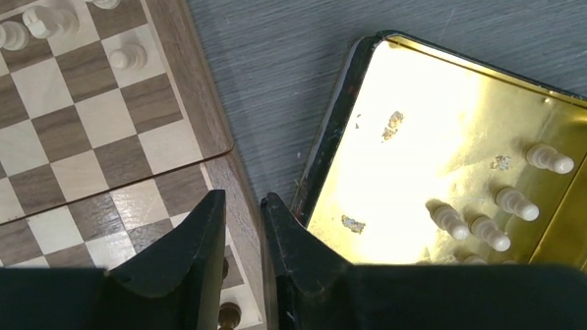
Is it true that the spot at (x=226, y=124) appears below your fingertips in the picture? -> No.
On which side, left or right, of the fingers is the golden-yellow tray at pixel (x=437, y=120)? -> Confirmed: right.
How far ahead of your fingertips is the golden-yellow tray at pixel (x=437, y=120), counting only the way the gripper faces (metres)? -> Estimated 0.109 metres.
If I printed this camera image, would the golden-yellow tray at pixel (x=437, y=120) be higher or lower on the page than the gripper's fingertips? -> In the camera image, the golden-yellow tray at pixel (x=437, y=120) appears higher than the gripper's fingertips.
